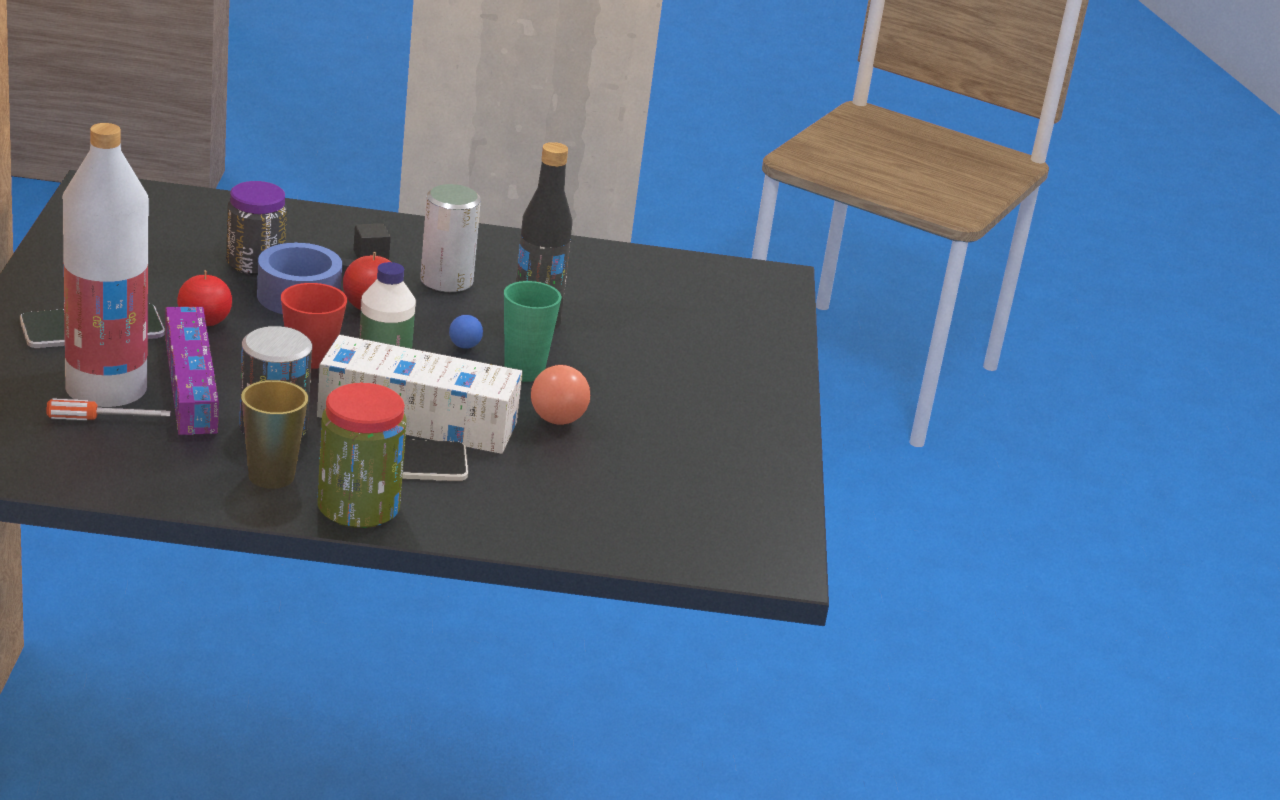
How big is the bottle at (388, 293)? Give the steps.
Physical size ≈ 9.2 cm
Edge pixels: (385, 343), (391, 262)
Apparent size = √((391 − 385)² + (343 − 262)²) = 81 px
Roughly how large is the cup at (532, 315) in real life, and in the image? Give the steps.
Physical size ≈ 11.5 cm
Edge pixels: (532, 281), (532, 380)
Apparent size = 380 − 281 = 99 px
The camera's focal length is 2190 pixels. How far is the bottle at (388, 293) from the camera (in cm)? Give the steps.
Distance from the camera = focal length × physical size ÷ apparent size = 2190 × 9.2 ÷ 81 = 248.7 cm
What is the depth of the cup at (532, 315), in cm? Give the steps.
Distance from the camera = focal length × physical size ÷ apparent size = 2190 × 11.5 ÷ 99 = 254.4 cm
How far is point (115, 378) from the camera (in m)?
2.379
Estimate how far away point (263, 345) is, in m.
2.330
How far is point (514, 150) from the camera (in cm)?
439.4
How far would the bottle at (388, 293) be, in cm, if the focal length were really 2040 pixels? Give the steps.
Distance from the camera = focal length × physical size ÷ apparent size = 2040 × 9.2 ÷ 81 = 231.7 cm
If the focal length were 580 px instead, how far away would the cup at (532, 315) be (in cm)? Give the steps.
Distance from the camera = focal length × physical size ÷ apparent size = 580 × 11.5 ÷ 99 = 67.4 cm
